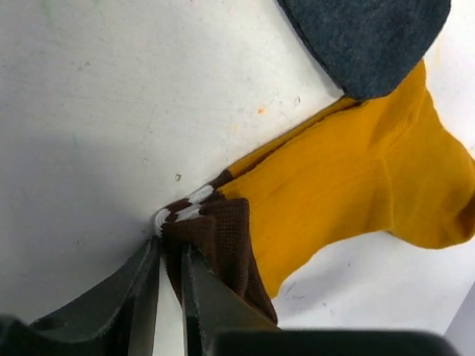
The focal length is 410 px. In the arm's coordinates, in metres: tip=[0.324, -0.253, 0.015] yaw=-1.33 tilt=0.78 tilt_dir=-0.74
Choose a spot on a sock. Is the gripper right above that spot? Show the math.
Sock: pixel (376, 164)
Spot straight below the gripper: (169, 249)
Gap right in the image ≈ 0.125 m
Gap up in the image ≈ 0.005 m
Image right, in the arm's axes = (cos(yaw), sin(yaw)) = (cos(-1.33), sin(-1.33)) = (0.238, -0.971)
Image up, in the arm's axes = (-sin(yaw), cos(yaw)) = (0.971, 0.238)
Move = gap right × image right + gap up × image up = 0.125 × (0.238, -0.971) + 0.005 × (0.971, 0.238) = (0.035, -0.120) m
Target = tip + move = (0.324, -0.253) + (0.035, -0.120) = (0.359, -0.373) m
Length of the move = √(0.035² + (-0.120)²) = 0.125 m
Lined up (within 0.02 m)? 0.125 ≥ 0.02, so no
